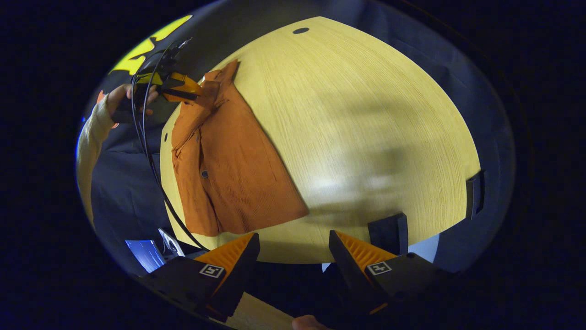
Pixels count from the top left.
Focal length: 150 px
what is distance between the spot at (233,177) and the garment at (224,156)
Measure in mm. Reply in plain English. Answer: The direct distance between the spot at (233,177) and the garment at (224,156) works out to 64 mm.
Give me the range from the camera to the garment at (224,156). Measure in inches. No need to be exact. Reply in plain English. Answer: The z-distance from the camera to the garment at (224,156) is 12 in.
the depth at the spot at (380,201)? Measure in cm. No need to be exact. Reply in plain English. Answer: From the lens, the spot at (380,201) is about 18 cm away.
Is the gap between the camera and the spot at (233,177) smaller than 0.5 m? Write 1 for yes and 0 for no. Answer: 1
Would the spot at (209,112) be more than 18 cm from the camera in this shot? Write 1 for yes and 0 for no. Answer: 1
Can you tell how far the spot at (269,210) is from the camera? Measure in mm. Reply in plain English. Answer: The spot at (269,210) lies at roughly 249 mm from the camera.
